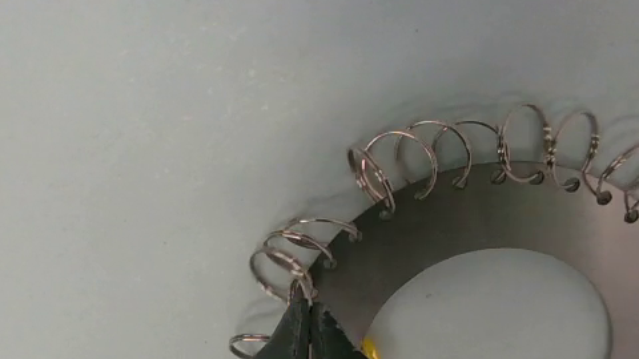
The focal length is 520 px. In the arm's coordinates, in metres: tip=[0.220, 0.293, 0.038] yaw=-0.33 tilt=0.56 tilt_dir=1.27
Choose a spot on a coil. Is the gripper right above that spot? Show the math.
Coil: pixel (376, 181)
Where the gripper would land: (312, 284)
Error right in the image ≈ 0.019 m
Error up in the image ≈ 0.033 m
Image right, in the arm's axes = (cos(yaw), sin(yaw)) = (cos(-0.33), sin(-0.33)) = (0.946, -0.324)
Image up, in the arm's axes = (-sin(yaw), cos(yaw)) = (0.324, 0.946)
Move = error right · image right + error up · image up = 0.019 · (0.946, -0.324) + 0.033 · (0.324, 0.946) = (0.029, 0.025) m
Goal = tip + move = (0.220, 0.293) + (0.029, 0.025) = (0.249, 0.318) m
Length of the move = √(0.029² + 0.025²) = 0.038 m
Lined up (within 0.02 m)? 0.038 ≥ 0.02, so no
